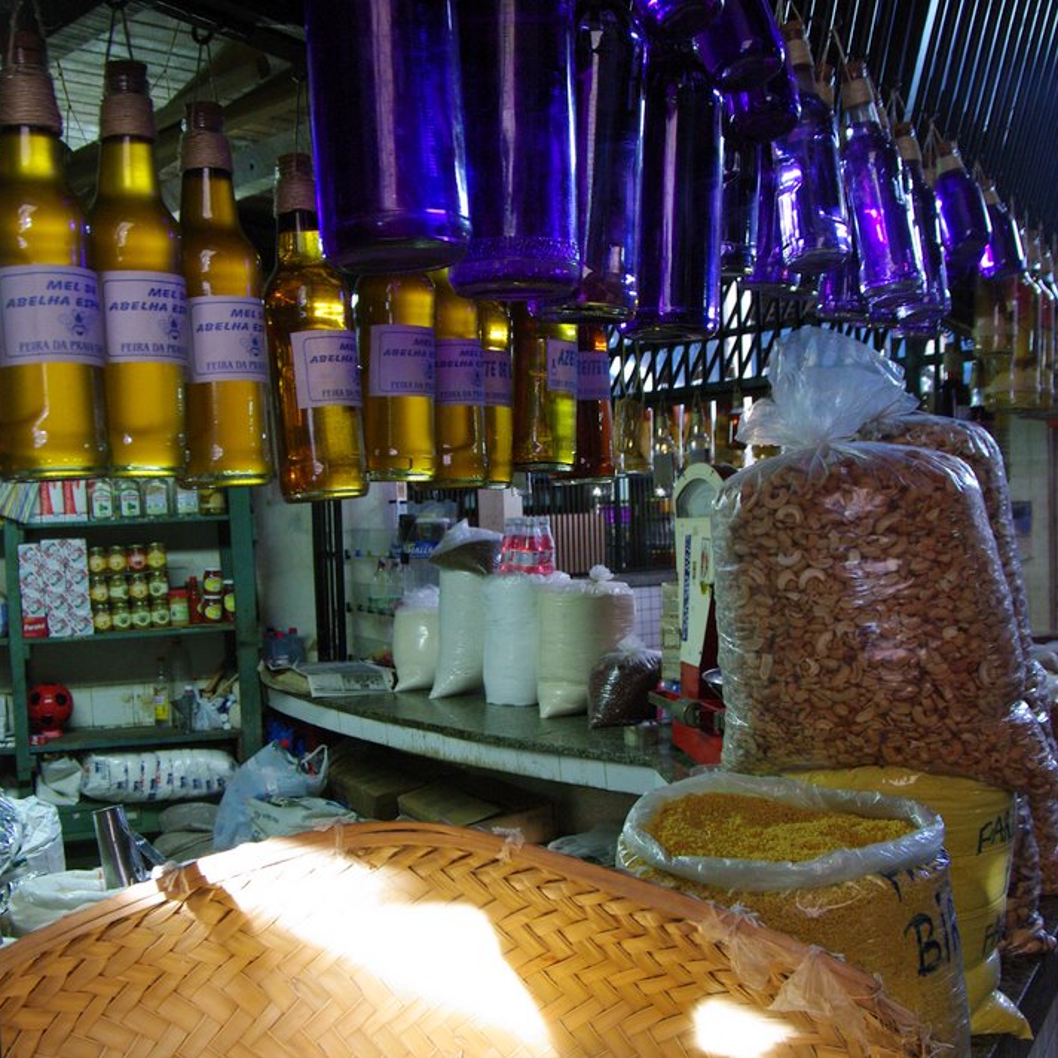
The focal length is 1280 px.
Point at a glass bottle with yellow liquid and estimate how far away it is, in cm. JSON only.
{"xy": [40, 287], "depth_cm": 79.6}
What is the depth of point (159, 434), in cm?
85.1
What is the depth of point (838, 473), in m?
1.330
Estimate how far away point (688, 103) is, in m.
1.137
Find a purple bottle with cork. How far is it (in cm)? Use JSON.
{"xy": [877, 199], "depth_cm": 155.3}
